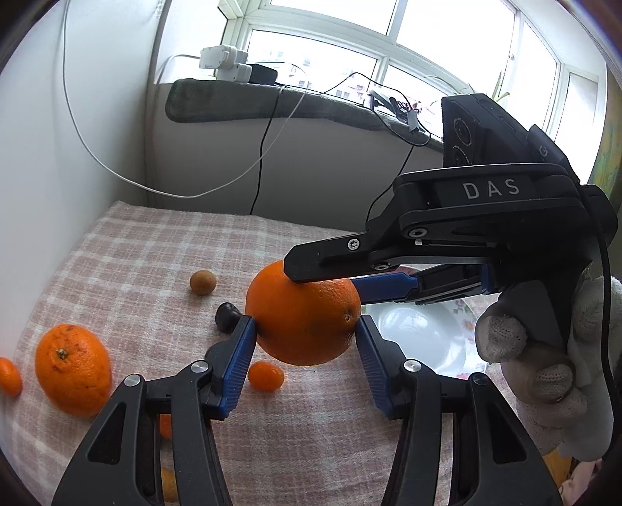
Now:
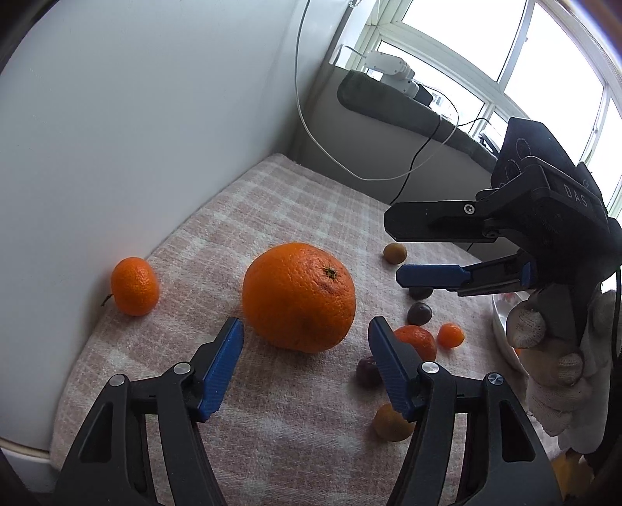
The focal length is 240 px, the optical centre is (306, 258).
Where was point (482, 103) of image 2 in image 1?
[375, 61]
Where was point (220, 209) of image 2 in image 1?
[51, 292]
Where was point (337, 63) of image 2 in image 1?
[162, 80]
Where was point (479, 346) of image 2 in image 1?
[345, 368]
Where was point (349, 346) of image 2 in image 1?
hidden
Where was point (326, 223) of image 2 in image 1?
[135, 270]
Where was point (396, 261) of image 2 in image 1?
[203, 291]
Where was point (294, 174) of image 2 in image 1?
[122, 222]
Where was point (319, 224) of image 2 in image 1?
[126, 276]
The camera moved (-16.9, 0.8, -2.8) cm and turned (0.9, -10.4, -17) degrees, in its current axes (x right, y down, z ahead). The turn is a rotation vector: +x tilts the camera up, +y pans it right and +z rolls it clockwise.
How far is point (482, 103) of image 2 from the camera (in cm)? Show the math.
In image 1: (375, 61)
Lens distortion: too large to triangulate
Depth by eye ~ 80.0 cm
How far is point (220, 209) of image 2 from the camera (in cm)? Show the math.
In image 1: (51, 292)
Lens distortion: too large to triangulate
Depth by eye ~ 22.5 cm
